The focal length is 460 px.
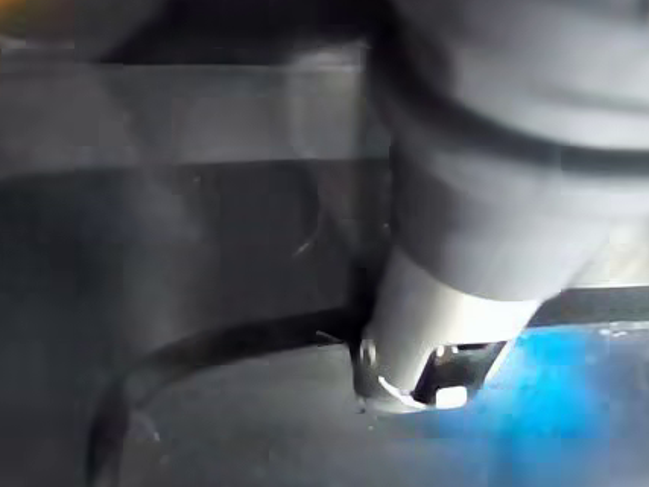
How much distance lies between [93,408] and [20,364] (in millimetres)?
22

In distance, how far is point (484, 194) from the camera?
58mm

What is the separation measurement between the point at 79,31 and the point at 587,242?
137 millimetres

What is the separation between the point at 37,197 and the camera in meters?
0.134

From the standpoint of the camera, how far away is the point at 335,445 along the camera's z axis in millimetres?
123

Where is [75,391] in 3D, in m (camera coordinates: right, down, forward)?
(-0.064, 0.038, 0.128)

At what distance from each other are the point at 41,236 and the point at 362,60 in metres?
0.101

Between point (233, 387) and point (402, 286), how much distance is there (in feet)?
0.218

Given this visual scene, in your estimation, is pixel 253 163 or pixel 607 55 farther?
pixel 253 163

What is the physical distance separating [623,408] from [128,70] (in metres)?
0.170

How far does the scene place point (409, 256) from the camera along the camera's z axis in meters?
0.075

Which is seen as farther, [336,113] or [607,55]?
[336,113]

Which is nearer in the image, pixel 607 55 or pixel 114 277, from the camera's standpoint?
pixel 607 55

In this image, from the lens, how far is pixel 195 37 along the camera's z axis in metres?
0.132

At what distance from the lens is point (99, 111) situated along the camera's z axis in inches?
5.37

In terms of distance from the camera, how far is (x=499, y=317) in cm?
7.4

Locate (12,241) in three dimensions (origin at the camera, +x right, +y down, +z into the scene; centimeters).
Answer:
(-8.2, -0.1, 13.3)

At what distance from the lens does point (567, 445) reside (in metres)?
0.120

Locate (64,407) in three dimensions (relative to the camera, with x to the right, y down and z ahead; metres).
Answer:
(-0.066, 0.042, 0.128)

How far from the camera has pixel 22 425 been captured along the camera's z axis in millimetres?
128
